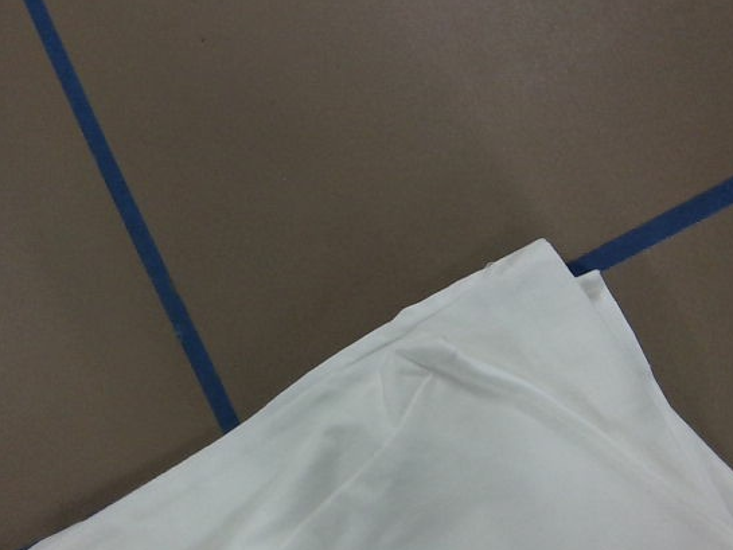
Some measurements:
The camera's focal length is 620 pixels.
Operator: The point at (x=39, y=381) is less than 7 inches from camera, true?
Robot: No
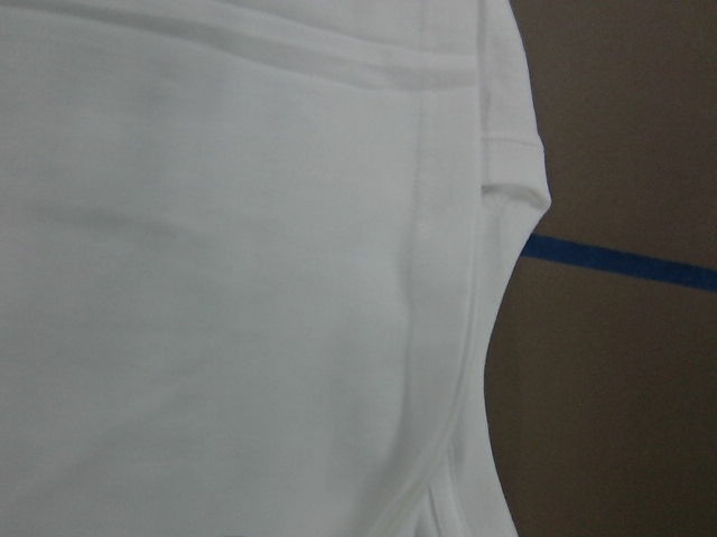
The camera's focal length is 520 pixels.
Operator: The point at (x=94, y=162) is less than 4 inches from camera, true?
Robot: No
